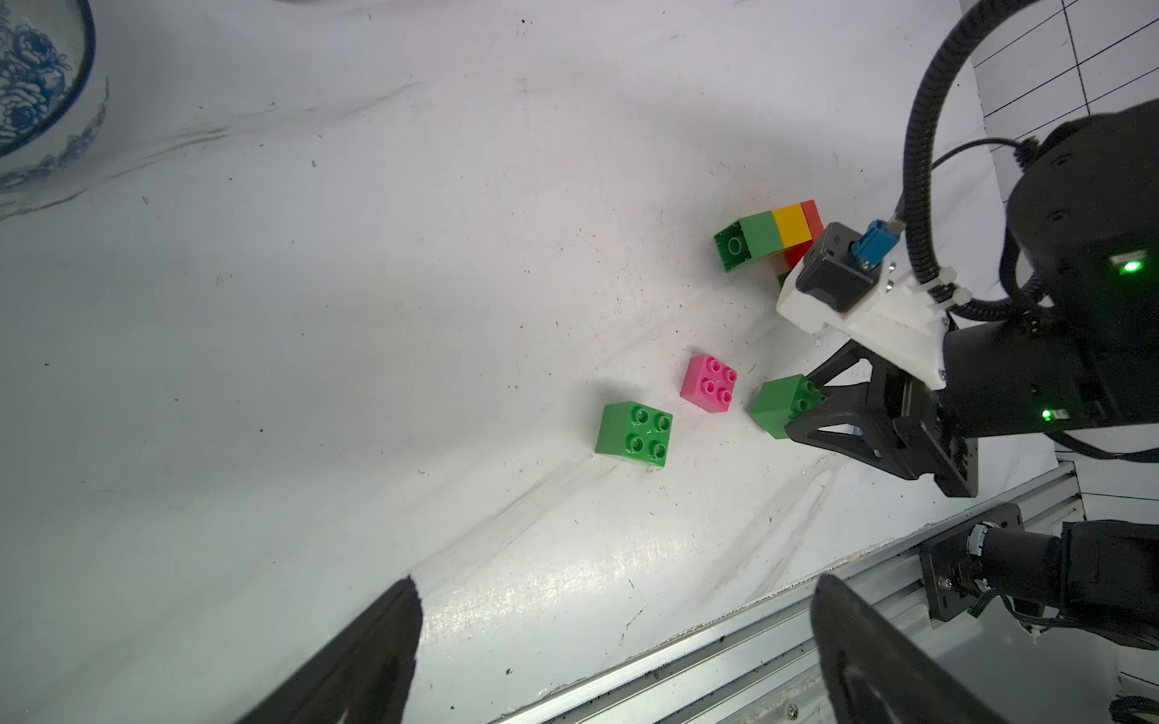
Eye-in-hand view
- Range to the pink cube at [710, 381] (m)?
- approximately 0.291 m
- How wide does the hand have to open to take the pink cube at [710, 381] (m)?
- approximately 0.036 m
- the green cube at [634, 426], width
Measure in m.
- approximately 0.044 m
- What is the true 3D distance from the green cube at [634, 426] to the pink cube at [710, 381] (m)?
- approximately 0.079 m
